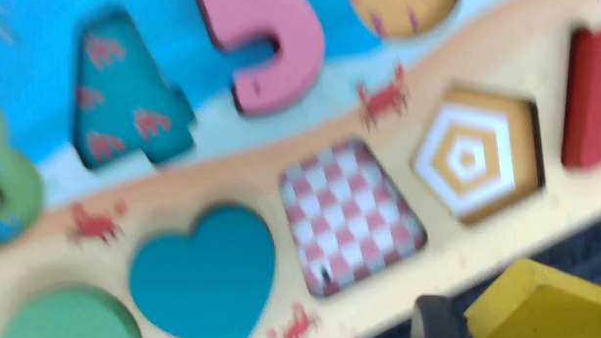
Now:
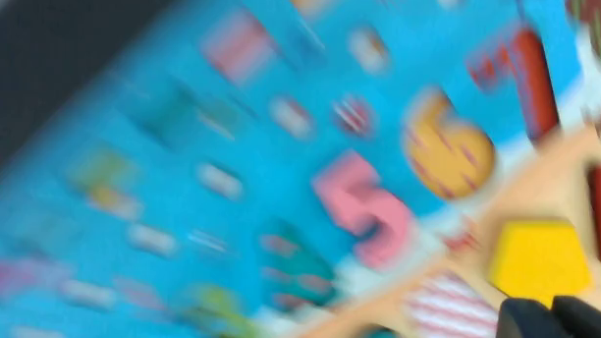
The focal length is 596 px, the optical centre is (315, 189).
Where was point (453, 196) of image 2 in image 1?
[388, 34]
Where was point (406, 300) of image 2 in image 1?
[287, 172]
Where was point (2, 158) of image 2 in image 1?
out of view
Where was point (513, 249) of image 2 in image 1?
[454, 124]
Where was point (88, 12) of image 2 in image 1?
out of view
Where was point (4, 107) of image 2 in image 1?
out of view
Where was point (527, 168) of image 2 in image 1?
[498, 14]
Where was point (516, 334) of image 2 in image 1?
on the gripper
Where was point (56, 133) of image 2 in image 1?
out of view
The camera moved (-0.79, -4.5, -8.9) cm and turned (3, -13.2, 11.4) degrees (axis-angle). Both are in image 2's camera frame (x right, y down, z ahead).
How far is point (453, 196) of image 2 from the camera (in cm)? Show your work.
Same point in image 1: (388, 34)
Lens distortion: small
Corrected for the turn = (388, 34) rotated by (-3, 13.2, -11.4) degrees = (500, 34)
Disparity in y = 34 - 196 = -162 px
Pixels from centre = 34 - 189 = -155 px
Depth = (focal length * move down - pixels from centre * move ahead) / disparity = (596 * (-4.5) - (-155) * (-8.9)) / (-162) = (-2682 - 1379.5) / (-162) = -4061.5 / (-162) = 25.1 cm
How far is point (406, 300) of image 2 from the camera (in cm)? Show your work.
Same point in image 1: (287, 172)
Lens distortion: small
Corrected for the turn = (287, 172) rotated by (-3, 13.2, -11.4) degrees = (425, 195)
Disparity in y = 195 - 300 = -105 px
Pixels from centre = 195 - 189 = 6 px
Depth = (focal length * move down - pixels from centre * move ahead) / disparity = (596 * (-4.5) - 6 * (-8.9)) / (-105) = (-2682 - (-53.4)) / (-105) = -2628.6 / (-105) = 25.0 cm
